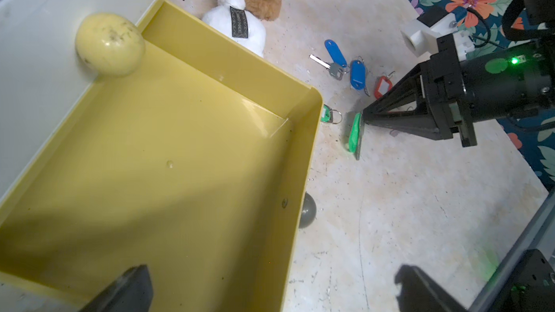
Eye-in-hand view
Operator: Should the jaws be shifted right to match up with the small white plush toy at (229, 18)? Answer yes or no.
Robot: no
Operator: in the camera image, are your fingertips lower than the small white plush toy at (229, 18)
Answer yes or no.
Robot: yes
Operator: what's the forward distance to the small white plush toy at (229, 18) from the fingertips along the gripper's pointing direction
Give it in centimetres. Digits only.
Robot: 22.4
